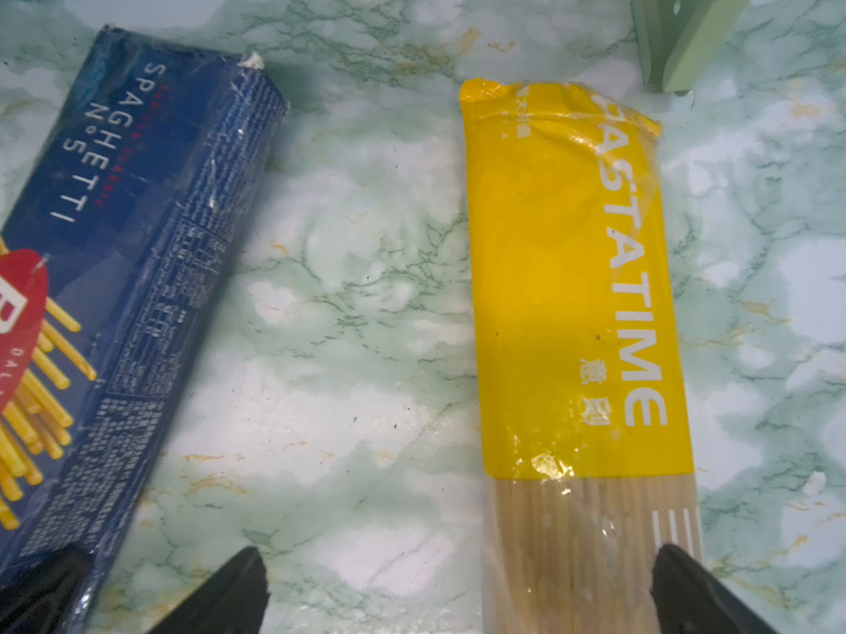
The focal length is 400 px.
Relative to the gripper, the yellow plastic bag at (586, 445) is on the right.
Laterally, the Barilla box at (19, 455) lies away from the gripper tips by 14.2cm left.
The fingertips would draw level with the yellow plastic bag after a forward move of 4.4cm.
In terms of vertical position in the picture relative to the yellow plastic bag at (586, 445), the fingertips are further down.
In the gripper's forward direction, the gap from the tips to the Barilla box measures 4.1cm.
